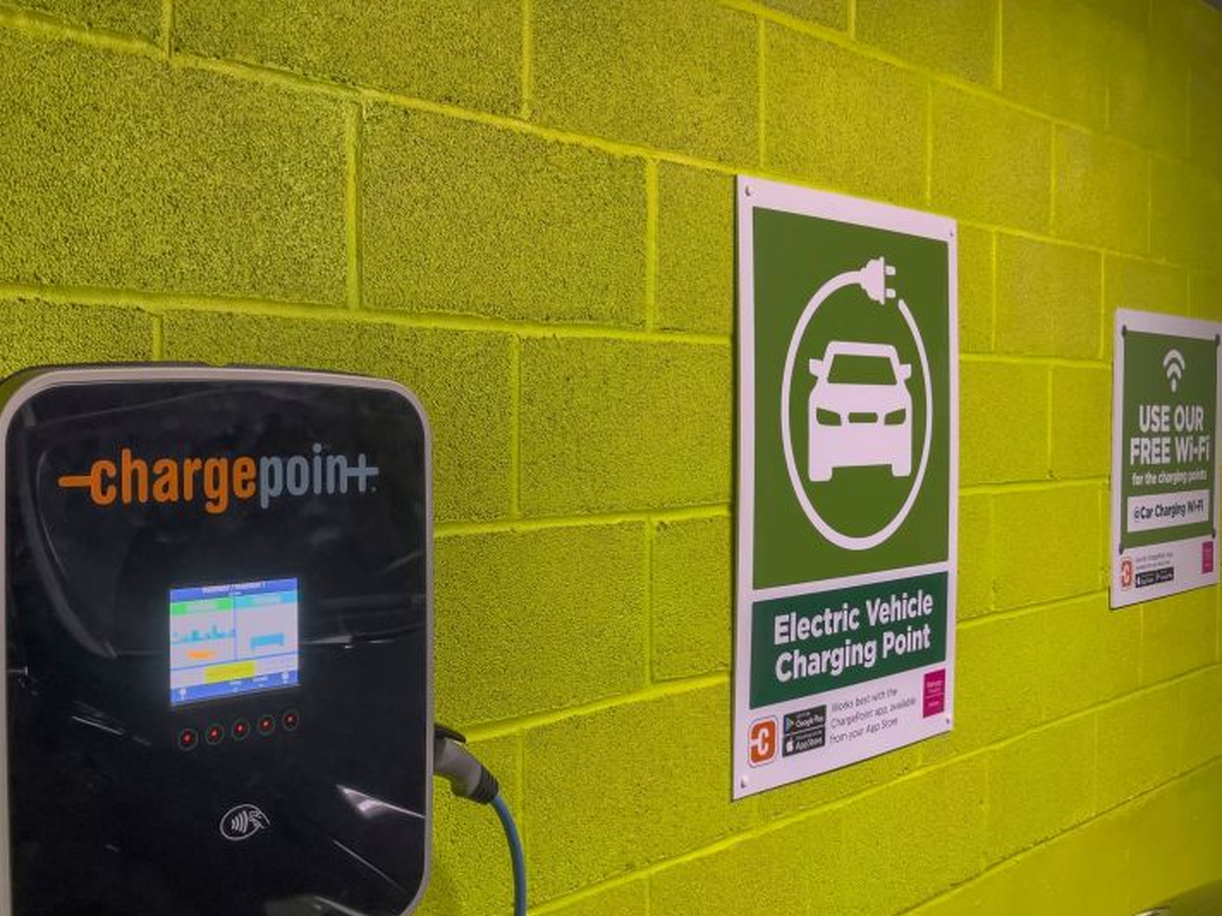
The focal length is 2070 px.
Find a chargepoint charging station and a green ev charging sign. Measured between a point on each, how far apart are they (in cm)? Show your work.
Chargepoint charging station: at (171, 688), depth ~ 177.5 cm
Green ev charging sign: at (841, 483), depth ~ 270.2 cm
Gap across the image ~ 78.4 cm
Depth gap = 270.2 - 177.5 = 92.7 cm
Total distance = sqrt(gap across the image**2 + depth gap**2) = sqrt(78.4**2 + 92.7**2) = 121.4 cm
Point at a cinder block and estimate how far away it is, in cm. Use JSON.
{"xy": [112, 169], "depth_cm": 192.9}
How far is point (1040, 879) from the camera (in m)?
3.305
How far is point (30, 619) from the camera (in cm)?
169.4
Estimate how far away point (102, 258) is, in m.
1.928
